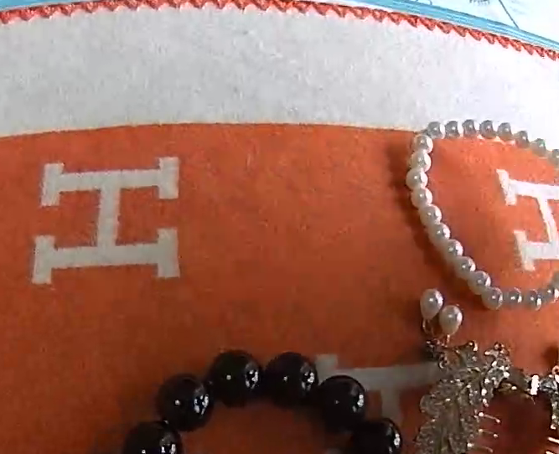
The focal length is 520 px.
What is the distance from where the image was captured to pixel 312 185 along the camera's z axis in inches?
6.89

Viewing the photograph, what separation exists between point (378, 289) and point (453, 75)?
122 mm

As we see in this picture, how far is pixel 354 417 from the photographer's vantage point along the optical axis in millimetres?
133

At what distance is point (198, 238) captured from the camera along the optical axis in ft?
0.514

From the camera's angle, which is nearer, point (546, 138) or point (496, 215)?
point (496, 215)

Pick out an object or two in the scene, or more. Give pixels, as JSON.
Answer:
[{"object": "black round-bead bracelet", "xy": [333, 391]}]

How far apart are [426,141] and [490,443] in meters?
0.109

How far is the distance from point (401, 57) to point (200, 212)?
0.411 feet

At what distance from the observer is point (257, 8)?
22.0 cm

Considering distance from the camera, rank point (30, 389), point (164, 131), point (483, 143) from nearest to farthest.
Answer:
point (30, 389)
point (164, 131)
point (483, 143)

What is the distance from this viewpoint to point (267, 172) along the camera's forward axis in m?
0.174

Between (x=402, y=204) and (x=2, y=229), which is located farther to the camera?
(x=402, y=204)

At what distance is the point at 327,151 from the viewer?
184mm

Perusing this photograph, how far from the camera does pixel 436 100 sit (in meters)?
0.212

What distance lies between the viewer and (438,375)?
149 mm

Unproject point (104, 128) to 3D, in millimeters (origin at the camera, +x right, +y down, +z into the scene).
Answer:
(-59, -36, 171)

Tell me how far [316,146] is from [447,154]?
55 mm

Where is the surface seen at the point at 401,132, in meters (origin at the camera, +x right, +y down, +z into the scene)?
(0.048, -0.038, 0.197)
